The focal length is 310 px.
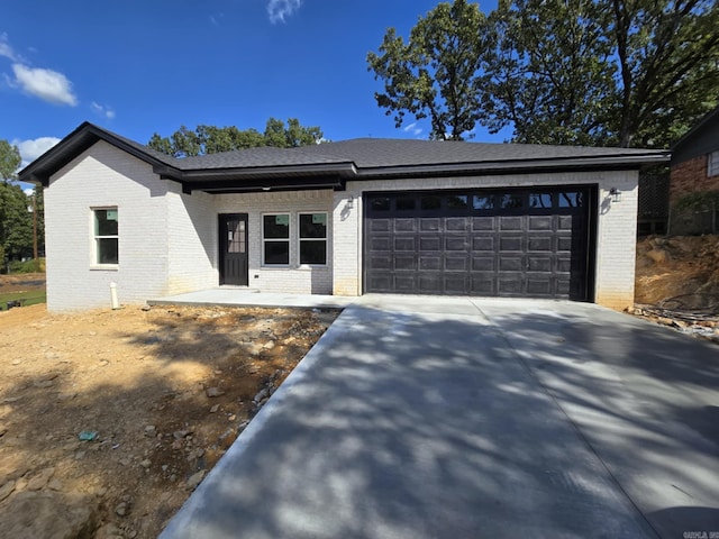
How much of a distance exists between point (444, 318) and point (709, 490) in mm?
3759

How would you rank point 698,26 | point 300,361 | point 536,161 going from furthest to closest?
point 698,26
point 536,161
point 300,361

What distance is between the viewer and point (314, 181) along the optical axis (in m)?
7.73

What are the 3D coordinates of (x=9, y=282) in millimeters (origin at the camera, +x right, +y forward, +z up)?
(-25102, 22391, -927)

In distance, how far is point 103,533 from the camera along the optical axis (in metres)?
1.69

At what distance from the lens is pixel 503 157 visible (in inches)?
275

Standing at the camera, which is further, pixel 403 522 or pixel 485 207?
pixel 485 207

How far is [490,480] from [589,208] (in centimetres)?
727

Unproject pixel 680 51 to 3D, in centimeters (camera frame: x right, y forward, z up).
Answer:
(1382, 1345, 941)

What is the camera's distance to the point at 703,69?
13516mm

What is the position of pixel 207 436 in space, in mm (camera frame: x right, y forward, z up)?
(-1212, 2484, -1328)

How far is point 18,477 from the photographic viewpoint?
2.08m

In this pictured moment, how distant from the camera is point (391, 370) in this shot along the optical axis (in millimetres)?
3273

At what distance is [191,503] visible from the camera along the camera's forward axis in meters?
1.63

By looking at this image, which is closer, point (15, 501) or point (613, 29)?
point (15, 501)

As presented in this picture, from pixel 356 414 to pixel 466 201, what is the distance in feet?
20.9

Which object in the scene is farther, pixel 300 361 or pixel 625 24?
pixel 625 24

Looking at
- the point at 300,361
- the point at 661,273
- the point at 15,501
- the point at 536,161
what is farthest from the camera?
the point at 661,273

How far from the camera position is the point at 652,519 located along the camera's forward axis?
1.51 meters

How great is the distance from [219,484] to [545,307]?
6545mm

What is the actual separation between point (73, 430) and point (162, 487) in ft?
3.99

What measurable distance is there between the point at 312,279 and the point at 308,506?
287 inches

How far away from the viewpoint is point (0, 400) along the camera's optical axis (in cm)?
310
